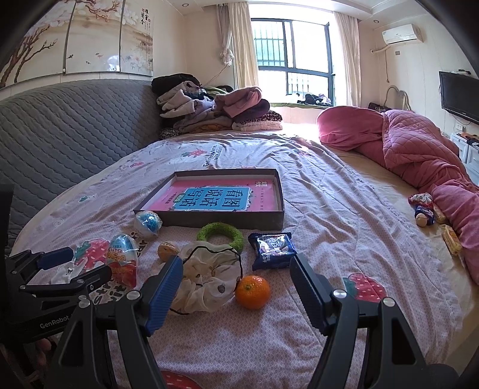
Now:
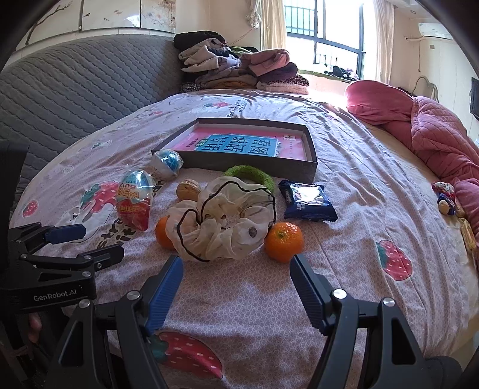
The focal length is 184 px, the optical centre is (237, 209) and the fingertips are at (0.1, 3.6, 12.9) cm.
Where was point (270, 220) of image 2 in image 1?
[237, 276]
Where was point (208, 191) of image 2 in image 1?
[182, 255]
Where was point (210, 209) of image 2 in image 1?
[185, 271]
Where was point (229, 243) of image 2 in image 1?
[202, 300]
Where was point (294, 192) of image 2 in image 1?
[260, 246]
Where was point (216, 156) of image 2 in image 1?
[191, 215]
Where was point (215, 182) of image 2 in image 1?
[188, 246]
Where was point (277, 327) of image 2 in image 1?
[250, 363]
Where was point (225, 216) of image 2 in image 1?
[199, 275]
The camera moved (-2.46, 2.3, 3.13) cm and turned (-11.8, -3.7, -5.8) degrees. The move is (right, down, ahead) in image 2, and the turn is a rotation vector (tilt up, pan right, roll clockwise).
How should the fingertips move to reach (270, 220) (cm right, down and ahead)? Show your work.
In image 1: (237, 276)
Lens distortion: small
Without the rotation = (237, 276) rotated by (11.8, 3.7, 5.8) degrees = (244, 236)
Disparity in x = 244 - 270 = -26 px
Pixels from centre = 244 - 237 = 7 px
Depth = (focal length * move right - pixels from centre * move ahead) / disparity = (184 * (-2.46) - 7 * 3.13) / (-26) = (-452.64 - 21.91) / (-26) = -474.55 / (-26) = 18.3 cm
Right of the camera = (x - centre x) * depth / focal length = (270 - 237) * 18.3 / 184 = 3.3 cm
Down from the camera = (y - centre y) * depth / focal length = (220 - 209) * 18.3 / 184 = 1.1 cm
From the fingertips = (right, down, depth) - fingertips = (3.3, 1.1, 18.3) - (0.1, 3.6, 12.9) = (3.2, -2.5, 5.4) cm
Between the fingers? no
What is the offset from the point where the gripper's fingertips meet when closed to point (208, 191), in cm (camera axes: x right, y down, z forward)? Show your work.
In image 1: (182, 255)
Lens distortion: too large to triangulate
Depth ~ 17.9 cm
Right of the camera = (x - centre x) * depth / focal length = (208 - 237) * 17.9 / 184 = -2.8 cm
Down from the camera = (y - centre y) * depth / focal length = (191 - 209) * 17.9 / 184 = -1.8 cm
From the fingertips = (right, down, depth) - fingertips = (-2.8, -1.8, 17.9) - (0.1, 3.6, 12.9) = (-2.9, -5.4, 5.0) cm
Between the fingers? no
